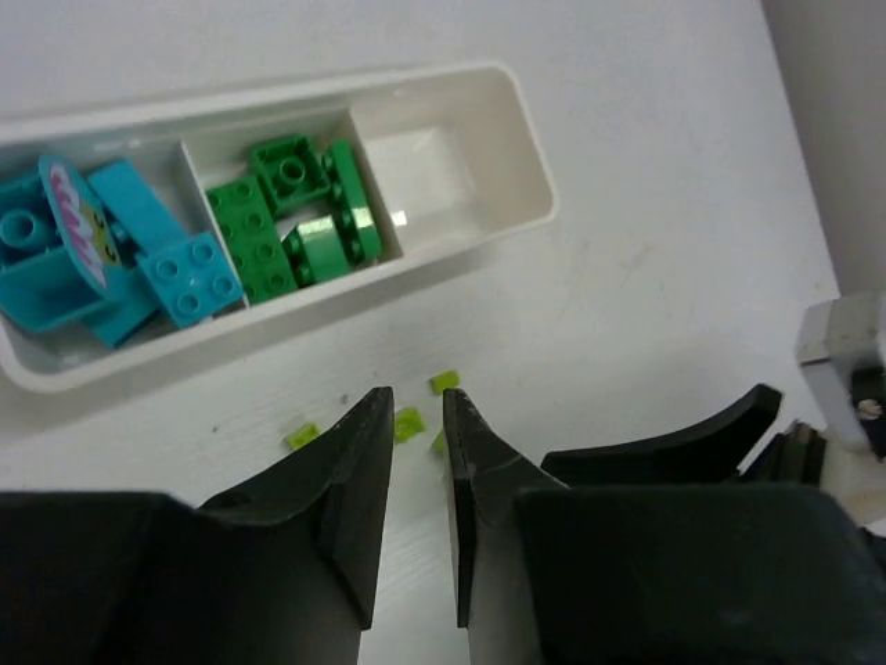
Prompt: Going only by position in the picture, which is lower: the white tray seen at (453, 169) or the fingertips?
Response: The fingertips

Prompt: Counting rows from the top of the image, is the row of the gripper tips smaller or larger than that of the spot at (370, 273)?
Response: Larger

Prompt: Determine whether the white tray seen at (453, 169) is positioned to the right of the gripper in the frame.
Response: Yes

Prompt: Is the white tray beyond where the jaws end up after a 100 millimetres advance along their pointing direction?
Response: Yes

